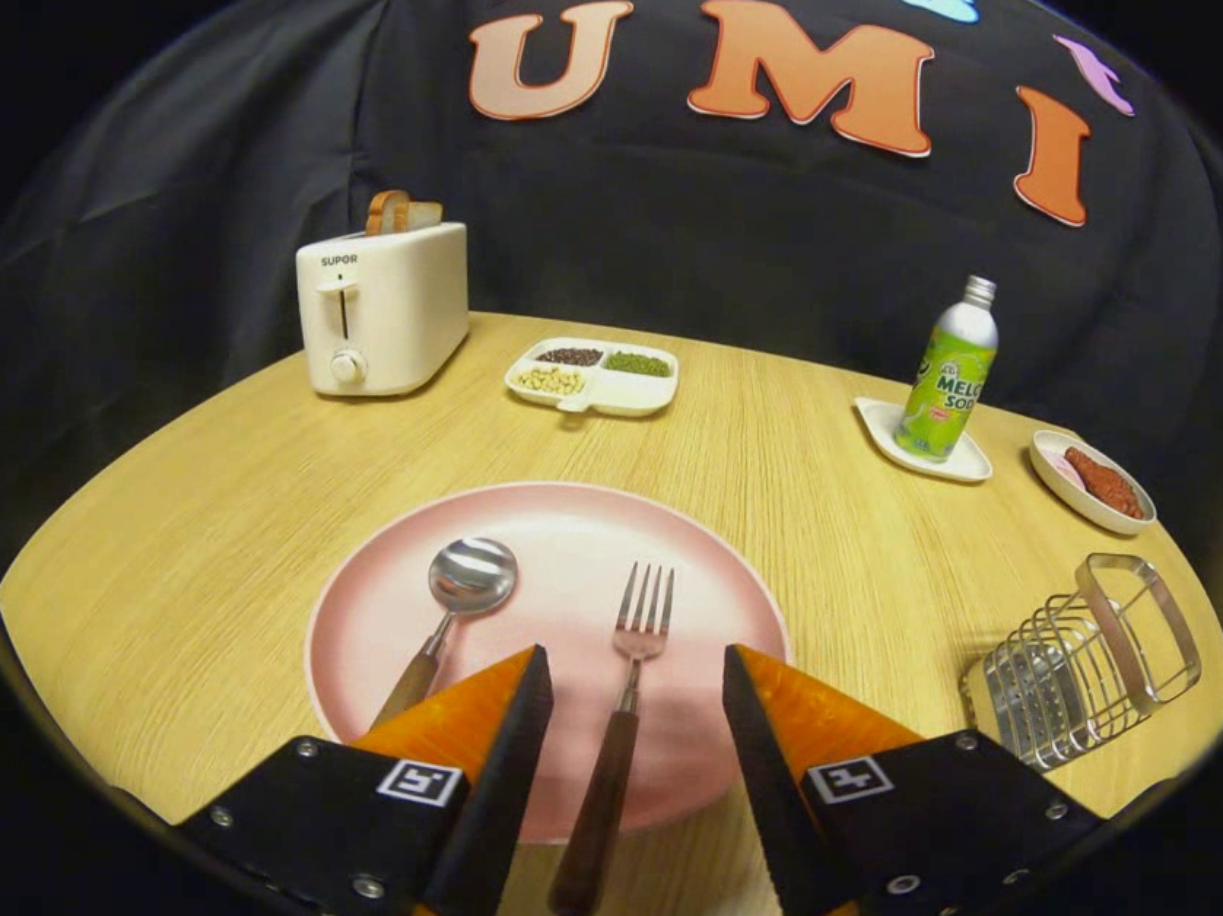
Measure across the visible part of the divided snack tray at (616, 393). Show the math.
Physical span ≈ 16.2 cm
Edge pixels: (509, 366), (675, 387)
Apparent span = √((675 − 509)² + (387 − 366)²) = 167 px
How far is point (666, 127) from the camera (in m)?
0.52
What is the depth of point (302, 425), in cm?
34.0
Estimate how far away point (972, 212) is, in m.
0.47
